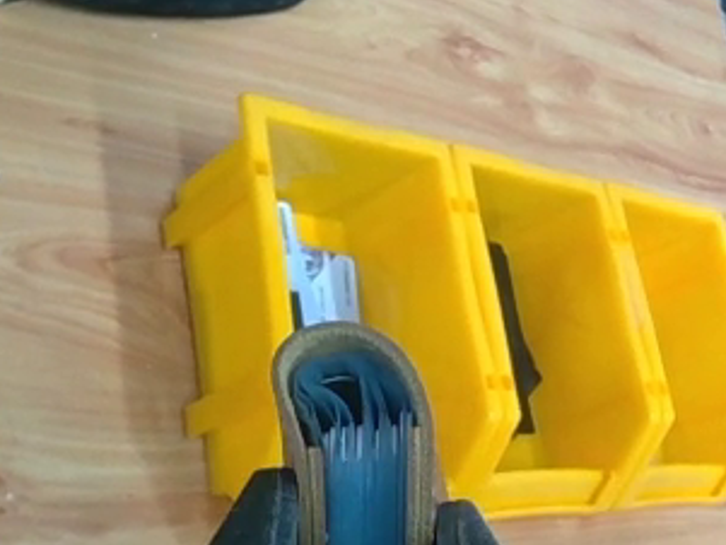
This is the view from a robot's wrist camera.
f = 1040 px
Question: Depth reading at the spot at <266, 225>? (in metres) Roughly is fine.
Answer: Around 0.42m

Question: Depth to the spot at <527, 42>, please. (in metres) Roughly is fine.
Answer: Around 0.74m

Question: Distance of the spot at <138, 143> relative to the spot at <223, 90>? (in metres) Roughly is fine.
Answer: Around 0.07m

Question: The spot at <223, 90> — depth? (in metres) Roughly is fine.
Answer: Around 0.54m

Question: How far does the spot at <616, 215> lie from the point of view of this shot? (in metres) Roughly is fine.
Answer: Around 0.58m

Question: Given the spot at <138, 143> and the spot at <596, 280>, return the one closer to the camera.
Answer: The spot at <138, 143>

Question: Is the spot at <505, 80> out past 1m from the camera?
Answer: No

